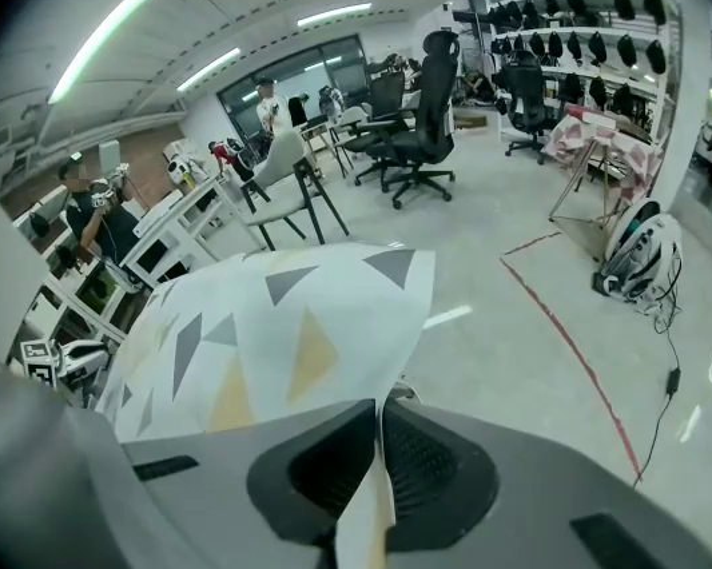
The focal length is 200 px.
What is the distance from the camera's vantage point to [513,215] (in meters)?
1.117

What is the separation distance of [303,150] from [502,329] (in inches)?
55.04

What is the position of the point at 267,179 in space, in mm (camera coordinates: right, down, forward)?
(-620, -733, 1306)

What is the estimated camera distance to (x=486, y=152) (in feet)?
6.184

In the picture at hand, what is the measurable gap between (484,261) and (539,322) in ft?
1.426

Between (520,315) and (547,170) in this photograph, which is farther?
(547,170)

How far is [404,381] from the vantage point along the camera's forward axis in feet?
2.481

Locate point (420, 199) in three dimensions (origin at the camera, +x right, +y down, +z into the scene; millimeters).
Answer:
(513, -706, 1559)

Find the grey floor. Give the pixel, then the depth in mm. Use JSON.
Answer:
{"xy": [522, 359], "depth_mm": 620}

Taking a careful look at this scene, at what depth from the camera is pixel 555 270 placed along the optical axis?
2.561 ft

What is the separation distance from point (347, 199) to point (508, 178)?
5.000 feet

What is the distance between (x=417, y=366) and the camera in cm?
77.3

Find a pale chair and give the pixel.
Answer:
(289, 166)

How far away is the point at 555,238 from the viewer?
35.08 inches

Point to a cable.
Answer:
(673, 381)

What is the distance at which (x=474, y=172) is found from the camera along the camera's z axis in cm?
162.3

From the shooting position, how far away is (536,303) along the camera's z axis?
0.729 m

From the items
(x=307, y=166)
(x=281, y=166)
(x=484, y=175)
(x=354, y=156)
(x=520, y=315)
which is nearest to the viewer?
(x=520, y=315)

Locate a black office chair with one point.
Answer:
[426,100]

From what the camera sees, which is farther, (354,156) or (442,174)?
(354,156)

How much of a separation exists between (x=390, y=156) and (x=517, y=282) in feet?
3.738
